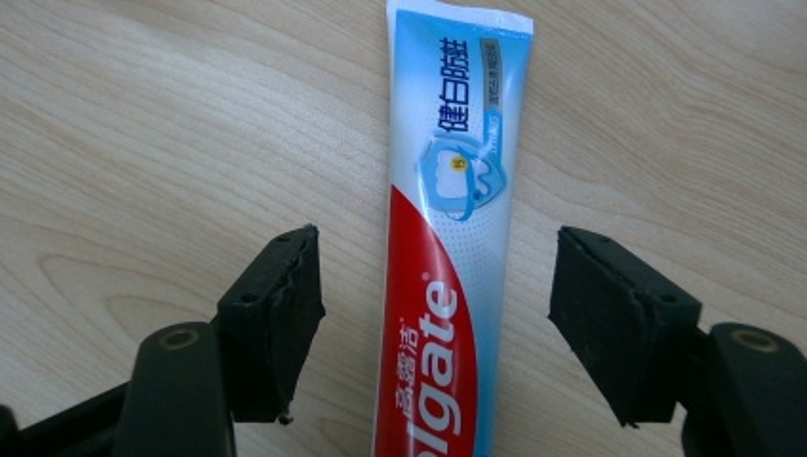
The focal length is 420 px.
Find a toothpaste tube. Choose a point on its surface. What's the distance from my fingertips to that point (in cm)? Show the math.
Where the fingertips would meet: at (435, 252), depth ≈ 11.2 cm
Toothpaste tube: at (448, 250), depth ≈ 12.9 cm
Forward = object depth - fingertip depth = 12.9 - 11.2 = 1.7 cm
Right of the fingertips ≈ 0.5 cm
Down from the fingertips ≈ 0.0 cm
Total distance = √(forward² + right² + down²) = √(1.7² + 0.5² + 0.0²) = 1.8 cm
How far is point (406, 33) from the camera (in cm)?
15.0
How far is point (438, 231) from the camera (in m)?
0.13
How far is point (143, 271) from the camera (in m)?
0.15
